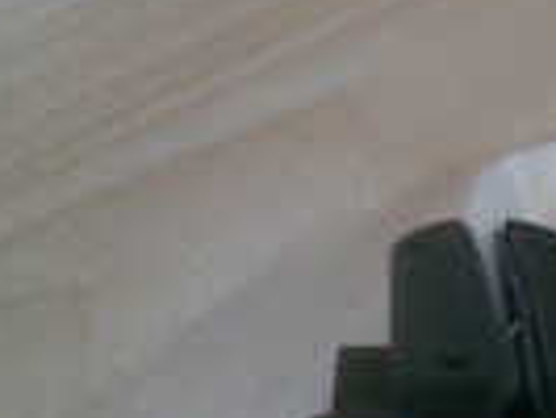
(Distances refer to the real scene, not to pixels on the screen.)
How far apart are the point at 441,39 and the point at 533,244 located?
0.06 m

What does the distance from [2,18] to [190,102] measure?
0.03m

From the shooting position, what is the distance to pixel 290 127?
13.0cm

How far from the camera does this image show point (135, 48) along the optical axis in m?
0.13

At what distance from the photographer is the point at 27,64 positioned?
131mm

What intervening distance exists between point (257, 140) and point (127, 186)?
0.062 feet

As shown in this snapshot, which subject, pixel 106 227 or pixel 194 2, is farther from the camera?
pixel 194 2

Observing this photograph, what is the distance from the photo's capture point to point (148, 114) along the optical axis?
12.9 cm

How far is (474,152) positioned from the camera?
5.16 inches

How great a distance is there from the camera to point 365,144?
0.426ft

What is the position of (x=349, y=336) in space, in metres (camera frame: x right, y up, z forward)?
(0.009, -0.016, 0.114)

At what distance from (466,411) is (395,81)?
0.07m

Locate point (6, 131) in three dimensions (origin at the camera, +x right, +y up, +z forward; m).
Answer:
(-0.035, 0.010, 0.125)

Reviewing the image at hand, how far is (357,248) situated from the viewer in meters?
0.12

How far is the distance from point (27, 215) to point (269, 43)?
0.04m

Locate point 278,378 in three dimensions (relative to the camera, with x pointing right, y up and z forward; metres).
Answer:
(0.000, -0.021, 0.110)

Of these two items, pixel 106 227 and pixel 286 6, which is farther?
pixel 286 6

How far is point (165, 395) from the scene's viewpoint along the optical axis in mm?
108

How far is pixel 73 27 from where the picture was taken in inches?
5.32
